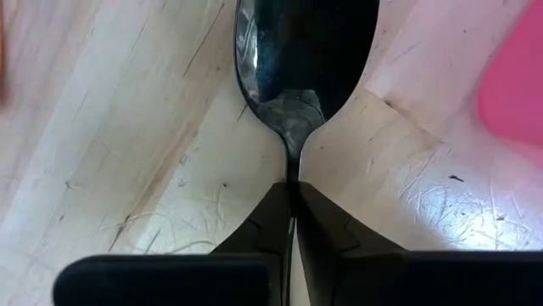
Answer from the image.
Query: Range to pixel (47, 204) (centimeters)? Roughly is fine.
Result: 10
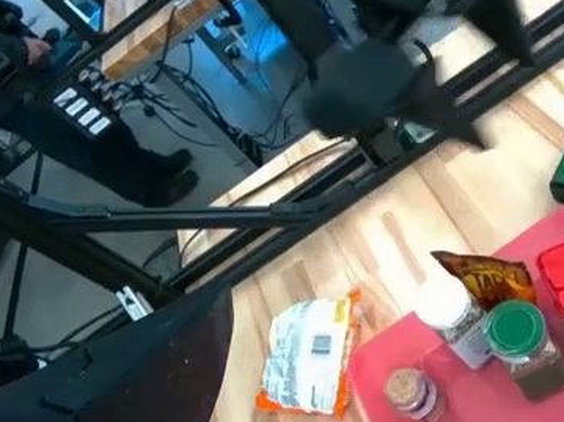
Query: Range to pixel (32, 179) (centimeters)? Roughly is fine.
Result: 372
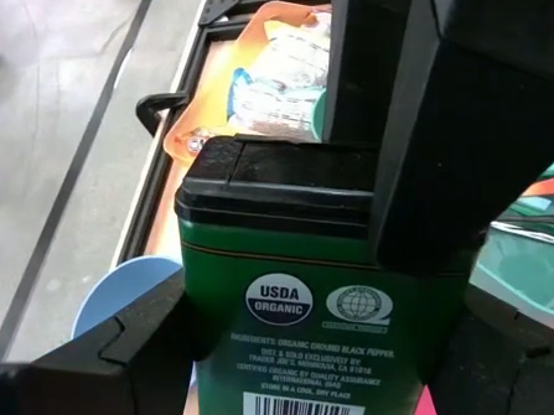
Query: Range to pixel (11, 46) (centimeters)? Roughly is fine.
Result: 252
